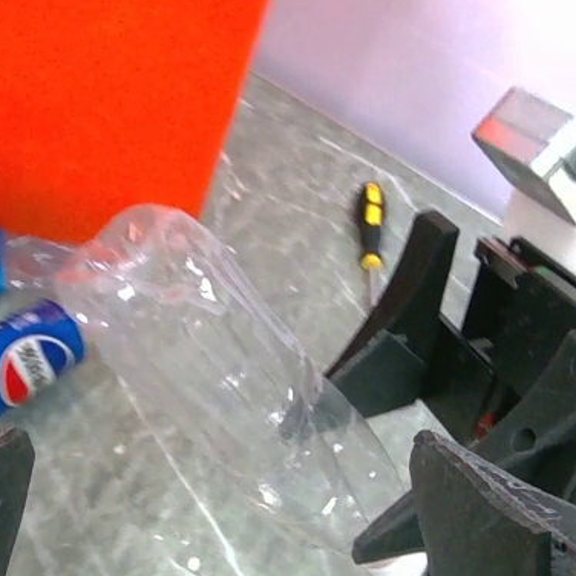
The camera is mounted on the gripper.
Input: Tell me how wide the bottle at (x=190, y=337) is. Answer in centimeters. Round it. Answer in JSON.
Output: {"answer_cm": 5}
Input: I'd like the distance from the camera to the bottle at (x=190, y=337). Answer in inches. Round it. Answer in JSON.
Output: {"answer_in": 8}
